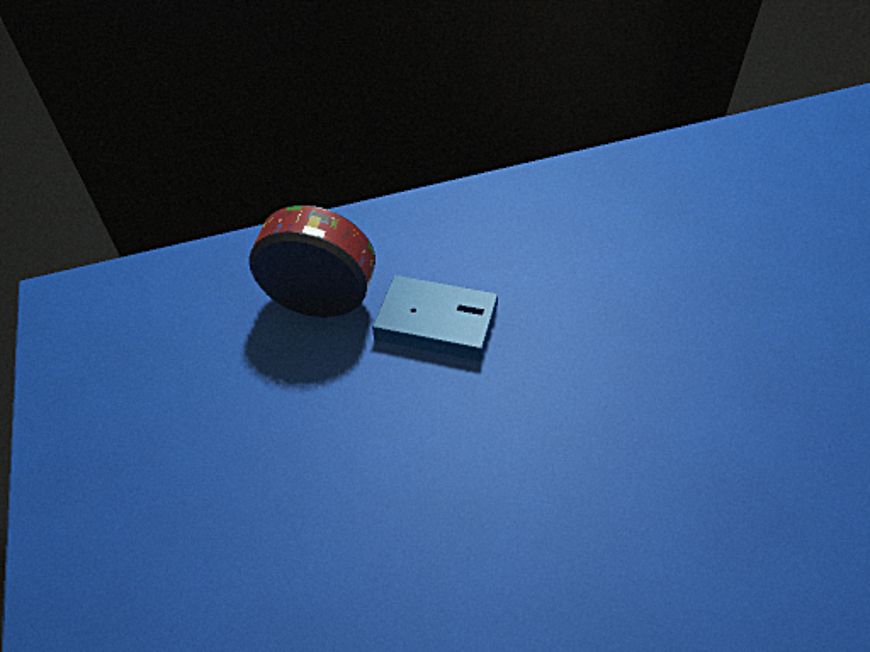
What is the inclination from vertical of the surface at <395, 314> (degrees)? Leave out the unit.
90
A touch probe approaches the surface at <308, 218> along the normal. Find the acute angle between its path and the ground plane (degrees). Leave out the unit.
86
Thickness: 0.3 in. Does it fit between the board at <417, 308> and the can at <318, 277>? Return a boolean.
True
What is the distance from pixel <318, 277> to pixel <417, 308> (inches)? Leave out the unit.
2.9
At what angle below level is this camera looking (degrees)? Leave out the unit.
50
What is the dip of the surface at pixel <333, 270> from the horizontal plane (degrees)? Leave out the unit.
90
